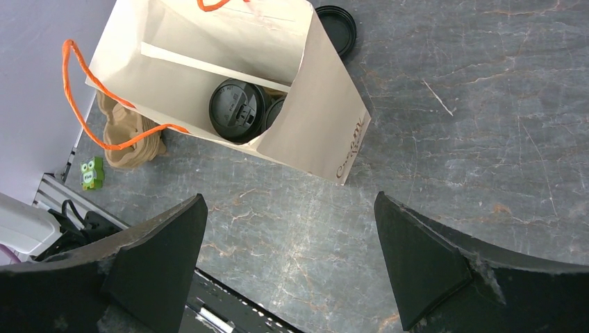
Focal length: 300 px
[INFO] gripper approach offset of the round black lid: 15.8 in.
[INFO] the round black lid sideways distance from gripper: 2.9 in to the right.
